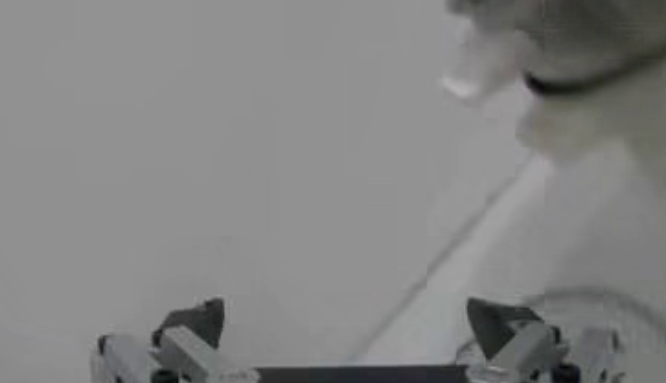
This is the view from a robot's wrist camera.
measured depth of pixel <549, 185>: 618 mm.
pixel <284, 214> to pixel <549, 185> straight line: 292 mm.
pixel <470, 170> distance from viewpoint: 706 mm.
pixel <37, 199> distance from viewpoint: 701 mm.
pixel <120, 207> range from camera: 706 mm.
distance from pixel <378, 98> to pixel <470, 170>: 136 mm.
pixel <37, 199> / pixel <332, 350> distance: 397 mm.
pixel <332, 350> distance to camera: 756 mm.
